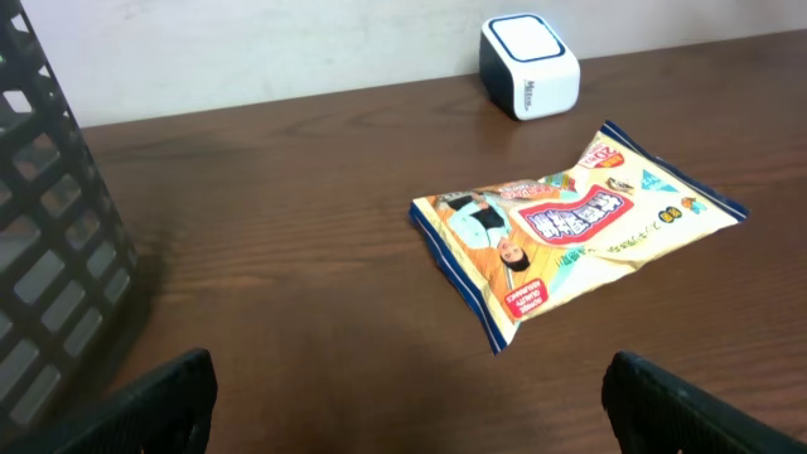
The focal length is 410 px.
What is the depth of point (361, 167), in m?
0.431
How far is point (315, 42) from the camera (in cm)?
53.8
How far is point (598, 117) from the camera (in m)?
0.481
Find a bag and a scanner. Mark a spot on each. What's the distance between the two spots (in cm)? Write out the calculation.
Bag: pixel (574, 227), depth ≈ 30.1 cm
Scanner: pixel (528, 63), depth ≈ 45.0 cm
Offset across the image ≈ 18.1 cm
Depth offset = 45.0 - 30.1 = 14.9 cm
Total distance = √(offset across the image² + depth offset²) = √(18.1² + 14.9²) = 23.4 cm
